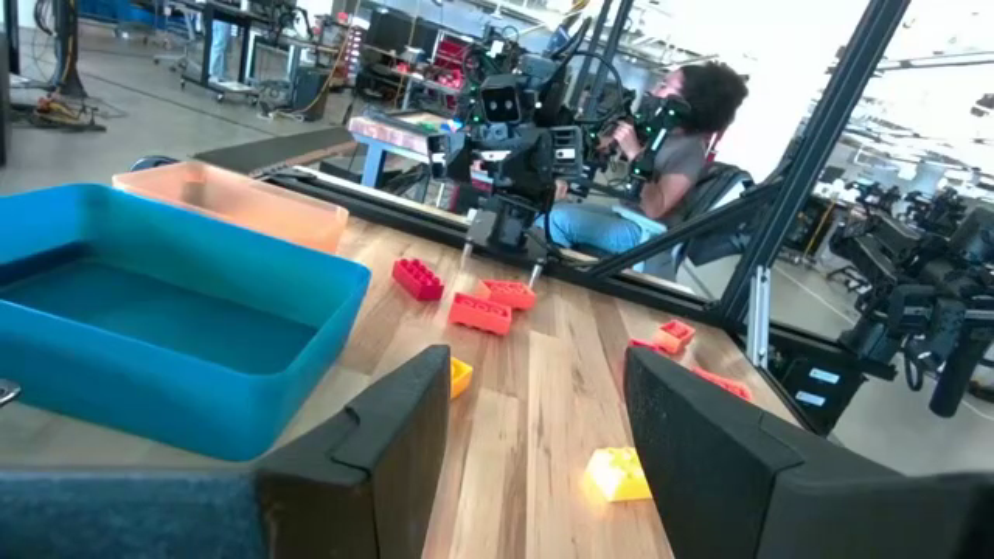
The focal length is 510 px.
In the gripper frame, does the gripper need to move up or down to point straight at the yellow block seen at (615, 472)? down
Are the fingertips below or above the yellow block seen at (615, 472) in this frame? above
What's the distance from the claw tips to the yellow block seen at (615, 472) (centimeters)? 28.0
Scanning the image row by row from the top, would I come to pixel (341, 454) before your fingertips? no
